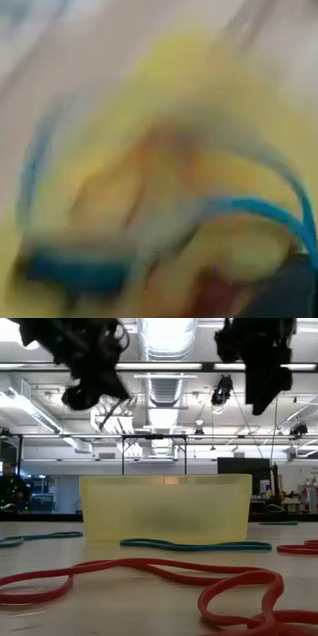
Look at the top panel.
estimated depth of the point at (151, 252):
0.32 m
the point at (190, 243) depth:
0.33 m
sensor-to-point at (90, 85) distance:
0.36 m
